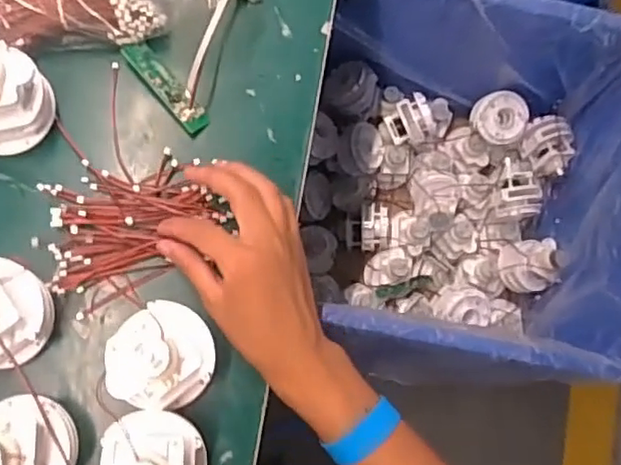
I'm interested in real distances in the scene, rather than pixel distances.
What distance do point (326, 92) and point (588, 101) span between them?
1.147 ft

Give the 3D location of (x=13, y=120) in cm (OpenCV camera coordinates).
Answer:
(-20.4, -7.7, 40.6)

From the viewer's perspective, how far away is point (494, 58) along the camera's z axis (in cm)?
82.1

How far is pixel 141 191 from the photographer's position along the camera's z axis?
17.40 inches

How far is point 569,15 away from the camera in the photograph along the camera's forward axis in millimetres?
738

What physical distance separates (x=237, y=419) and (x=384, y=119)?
58.4 centimetres

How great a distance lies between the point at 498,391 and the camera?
1.130 meters

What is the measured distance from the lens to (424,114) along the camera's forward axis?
2.869ft

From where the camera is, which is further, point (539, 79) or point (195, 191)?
point (539, 79)

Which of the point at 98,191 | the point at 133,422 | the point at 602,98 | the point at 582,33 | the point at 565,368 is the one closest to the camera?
the point at 133,422

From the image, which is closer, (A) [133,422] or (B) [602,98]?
(A) [133,422]

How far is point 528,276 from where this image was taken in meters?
0.860

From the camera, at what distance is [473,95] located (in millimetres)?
907

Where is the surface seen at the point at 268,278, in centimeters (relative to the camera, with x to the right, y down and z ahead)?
(-2.8, 3.0, 39.2)

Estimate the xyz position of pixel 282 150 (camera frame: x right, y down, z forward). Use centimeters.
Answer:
(-2.2, -6.2, 46.6)

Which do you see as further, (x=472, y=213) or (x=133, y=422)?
(x=472, y=213)

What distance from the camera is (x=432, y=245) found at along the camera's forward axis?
0.911 metres

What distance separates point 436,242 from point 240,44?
1.686ft

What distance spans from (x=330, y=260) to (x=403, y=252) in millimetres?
105

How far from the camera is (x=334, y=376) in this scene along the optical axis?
1.310ft

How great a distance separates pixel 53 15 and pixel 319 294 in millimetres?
504

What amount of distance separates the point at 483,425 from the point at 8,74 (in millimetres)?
1021

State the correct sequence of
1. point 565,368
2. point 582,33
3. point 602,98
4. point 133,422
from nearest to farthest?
1. point 133,422
2. point 565,368
3. point 582,33
4. point 602,98
